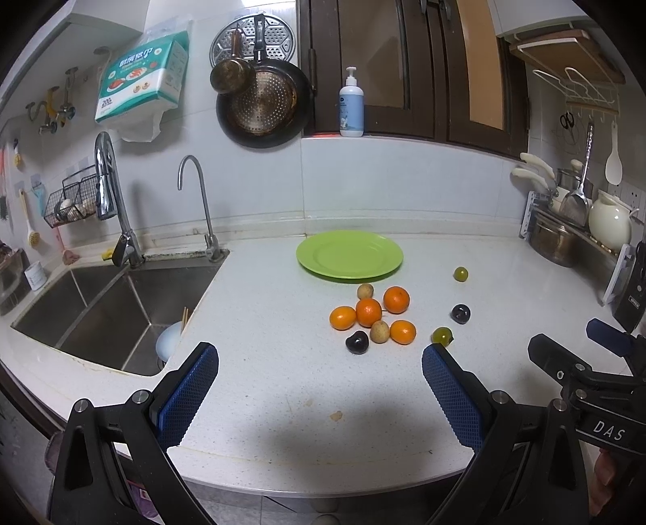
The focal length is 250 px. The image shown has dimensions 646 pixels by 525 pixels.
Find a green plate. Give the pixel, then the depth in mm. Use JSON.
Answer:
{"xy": [349, 255], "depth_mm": 521}

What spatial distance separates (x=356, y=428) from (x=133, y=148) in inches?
31.90

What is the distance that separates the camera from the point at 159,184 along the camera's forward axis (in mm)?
552

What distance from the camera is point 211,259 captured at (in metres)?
0.562

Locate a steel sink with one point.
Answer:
(105, 307)

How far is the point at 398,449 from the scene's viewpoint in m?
0.184

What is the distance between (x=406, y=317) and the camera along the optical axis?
35.4cm

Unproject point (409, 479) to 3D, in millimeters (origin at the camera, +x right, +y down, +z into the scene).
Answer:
(80, 184, 155)

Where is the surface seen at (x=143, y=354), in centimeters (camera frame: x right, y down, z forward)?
(-48.9, 22.2, 53.1)

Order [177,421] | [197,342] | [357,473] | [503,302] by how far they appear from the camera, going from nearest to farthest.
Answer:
[177,421], [357,473], [197,342], [503,302]

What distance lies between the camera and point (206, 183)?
0.566 m

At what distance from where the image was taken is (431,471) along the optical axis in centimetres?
15.8

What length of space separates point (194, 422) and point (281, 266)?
1.131 feet

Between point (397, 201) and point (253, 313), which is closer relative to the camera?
point (253, 313)

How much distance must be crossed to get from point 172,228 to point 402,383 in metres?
0.684

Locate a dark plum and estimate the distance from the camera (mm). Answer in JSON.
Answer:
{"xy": [356, 342], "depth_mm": 289}

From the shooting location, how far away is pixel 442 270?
46.6 centimetres

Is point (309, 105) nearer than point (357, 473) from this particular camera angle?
No

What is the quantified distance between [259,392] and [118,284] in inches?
22.01

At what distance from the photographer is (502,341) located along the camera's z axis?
28.7 cm
